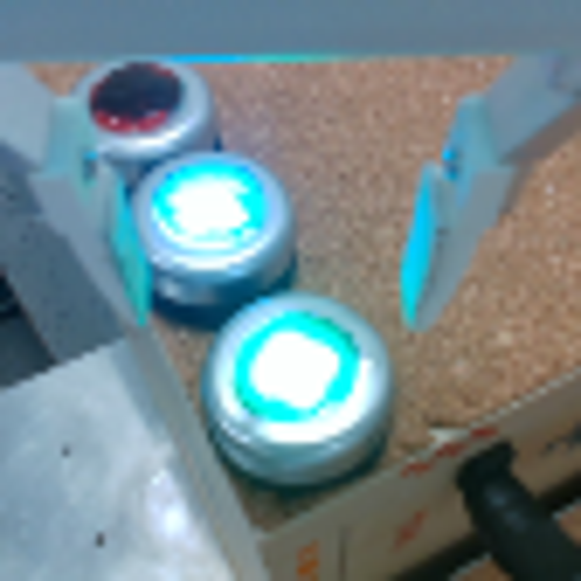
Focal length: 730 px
What is the depth value of the spot at pixel column 190, row 224 (cm)?
Answer:
28.1
What depth does the camera see the dark red button located at column 134, row 114 at (cm)?
Answer:
32.4
Judge whether the end button located at column 293, row 376 lies more than 50 cm away from the camera. Return a boolean.
Answer:
false
Tell me how far into the scene the spot at pixel column 529, row 370 sits, measured from the camera. Report lengths in cm.
Answer:
28.9
Depth check: is the spot at pixel column 356, row 93 in front of the spot at pixel column 376, row 446 from the camera's point of view? Return a boolean.
Answer:
false
How far is the spot at pixel column 563, row 217 from where the picture was taken (cm)?
Answer:
33.2
